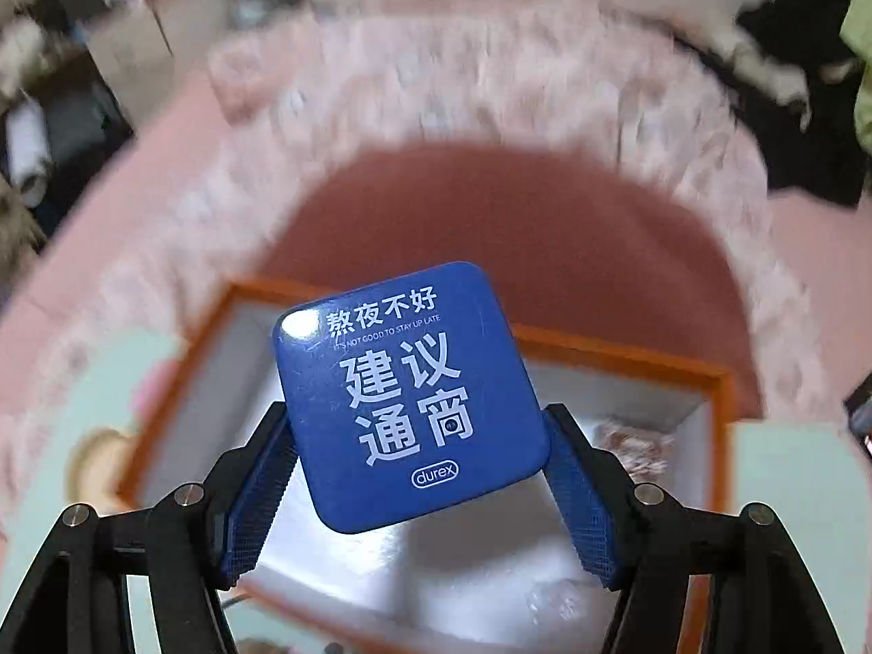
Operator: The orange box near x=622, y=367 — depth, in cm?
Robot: Approximately 17.6 cm.
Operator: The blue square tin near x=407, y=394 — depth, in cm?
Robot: Approximately 8.6 cm.
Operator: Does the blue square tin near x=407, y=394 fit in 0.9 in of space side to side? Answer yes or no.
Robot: No.
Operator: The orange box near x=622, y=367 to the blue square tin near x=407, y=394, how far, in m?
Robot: Approximately 0.133 m.
